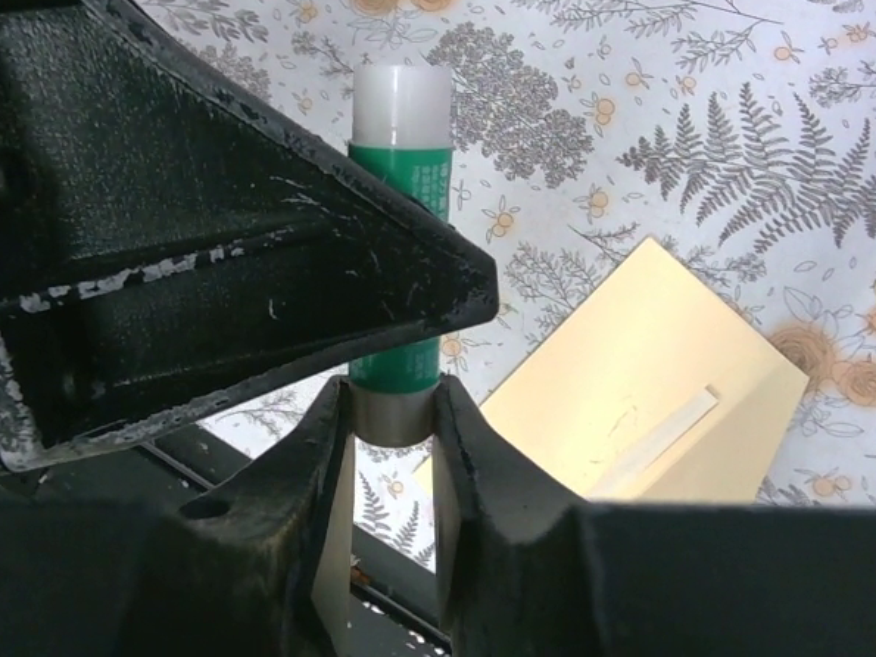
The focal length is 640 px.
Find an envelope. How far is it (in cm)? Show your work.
Location: (645, 407)
Opposite edges: (563, 324), (754, 495)
Size in the image = √((754 − 563)² + (495 − 324)²) = 256 px
True size ≈ 14.7 cm
Distance from the camera = focal length × true size / size in the image = 640 × 14.7 / 256 = 36.8 cm
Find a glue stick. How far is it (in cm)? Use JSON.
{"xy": [402, 95], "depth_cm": 10.8}
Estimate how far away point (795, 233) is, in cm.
38.6
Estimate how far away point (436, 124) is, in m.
0.112
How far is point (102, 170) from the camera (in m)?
0.091
